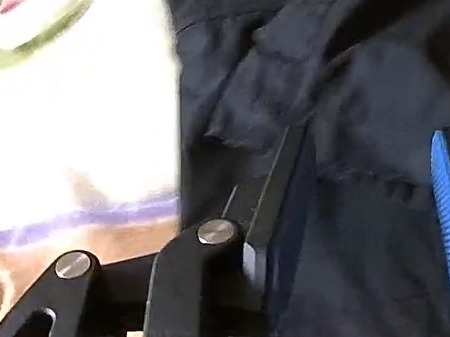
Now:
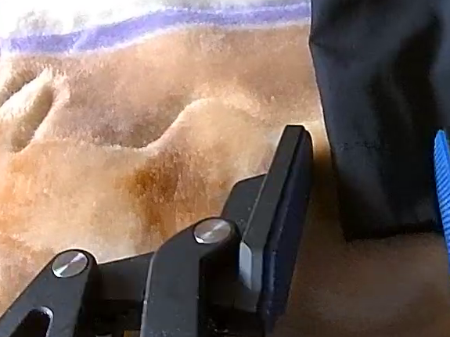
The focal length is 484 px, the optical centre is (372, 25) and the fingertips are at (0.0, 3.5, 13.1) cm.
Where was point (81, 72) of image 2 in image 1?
[19, 266]
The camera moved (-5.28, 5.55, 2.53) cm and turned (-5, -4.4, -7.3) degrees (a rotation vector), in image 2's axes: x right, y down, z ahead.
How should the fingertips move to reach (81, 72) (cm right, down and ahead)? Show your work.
Match in image 1: (19, 266)
Lens distortion: too large to triangulate
Depth ≈ 14.1 cm
Right of the camera ≈ -9.8 cm
Down from the camera ≈ 1.6 cm
Offset = (right, down, depth) − fingertips = (-9.8, 1.6, 14.1) − (0.0, 3.5, 13.1) = (-9.8, -1.9, 1.0) cm
Between the fingers? no
